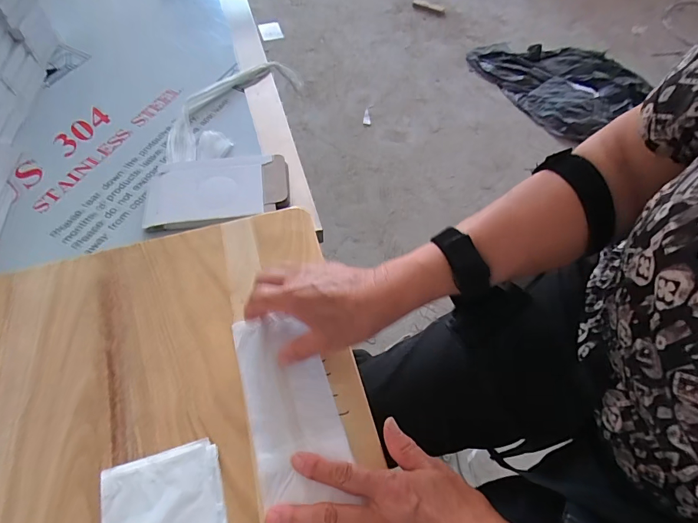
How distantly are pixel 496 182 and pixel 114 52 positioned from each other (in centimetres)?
103.0

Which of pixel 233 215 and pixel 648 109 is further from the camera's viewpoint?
pixel 233 215

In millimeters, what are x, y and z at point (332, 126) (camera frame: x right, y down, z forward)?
(-57, -460, 1327)

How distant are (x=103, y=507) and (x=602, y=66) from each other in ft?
5.684

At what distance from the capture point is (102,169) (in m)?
0.550

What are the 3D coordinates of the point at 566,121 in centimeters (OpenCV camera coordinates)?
(69.0, -44.5, 123.9)

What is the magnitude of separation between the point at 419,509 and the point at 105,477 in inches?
9.59

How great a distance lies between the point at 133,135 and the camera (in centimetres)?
58.3

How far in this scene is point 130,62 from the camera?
0.862 metres

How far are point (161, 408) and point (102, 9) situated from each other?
2.844ft

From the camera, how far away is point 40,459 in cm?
31.9

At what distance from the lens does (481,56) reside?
1.438 meters

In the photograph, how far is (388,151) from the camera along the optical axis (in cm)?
121.6

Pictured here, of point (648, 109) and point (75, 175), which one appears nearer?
point (648, 109)

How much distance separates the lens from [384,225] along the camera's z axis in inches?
42.86

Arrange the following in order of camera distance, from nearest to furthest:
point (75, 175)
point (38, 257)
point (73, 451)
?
point (73, 451)
point (38, 257)
point (75, 175)

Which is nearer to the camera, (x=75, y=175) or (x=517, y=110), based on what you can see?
(x=75, y=175)

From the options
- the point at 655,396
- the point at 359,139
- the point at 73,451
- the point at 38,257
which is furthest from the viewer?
the point at 359,139

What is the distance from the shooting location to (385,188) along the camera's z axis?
1.131m

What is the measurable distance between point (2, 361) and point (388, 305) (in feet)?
1.181

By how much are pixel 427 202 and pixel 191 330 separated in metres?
0.865

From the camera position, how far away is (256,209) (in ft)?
1.641

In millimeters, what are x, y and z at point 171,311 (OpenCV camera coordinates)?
(-175, 50, 385)
